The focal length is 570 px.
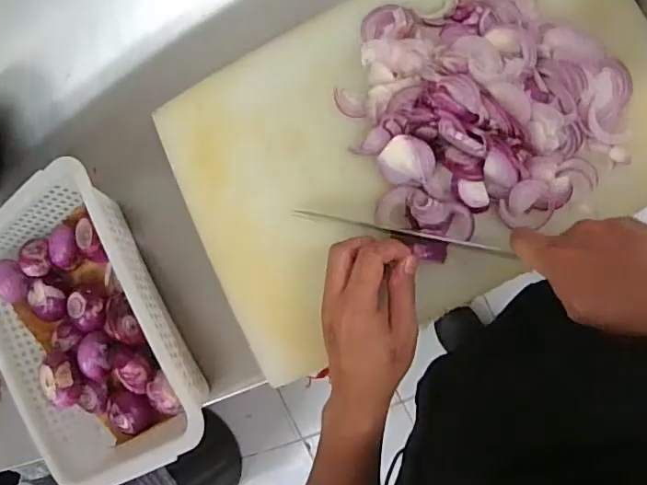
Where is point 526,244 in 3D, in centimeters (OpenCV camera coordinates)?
(14.8, 0.3, 39.8)

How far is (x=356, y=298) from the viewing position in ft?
1.41

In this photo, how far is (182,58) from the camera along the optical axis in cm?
60.8

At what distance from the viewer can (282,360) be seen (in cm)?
53.4

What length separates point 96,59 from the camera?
2.109 feet

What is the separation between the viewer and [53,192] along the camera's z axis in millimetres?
570

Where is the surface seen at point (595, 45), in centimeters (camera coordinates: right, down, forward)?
(23.0, -16.4, 41.9)

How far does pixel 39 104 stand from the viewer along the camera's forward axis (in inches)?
26.49

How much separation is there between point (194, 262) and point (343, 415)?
0.27 meters

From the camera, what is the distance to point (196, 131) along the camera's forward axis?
543 mm

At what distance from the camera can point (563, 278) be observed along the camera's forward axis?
37.8 centimetres

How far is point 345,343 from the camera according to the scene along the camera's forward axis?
432 millimetres

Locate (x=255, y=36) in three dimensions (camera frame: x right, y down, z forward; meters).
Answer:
(-0.075, -0.217, 0.574)
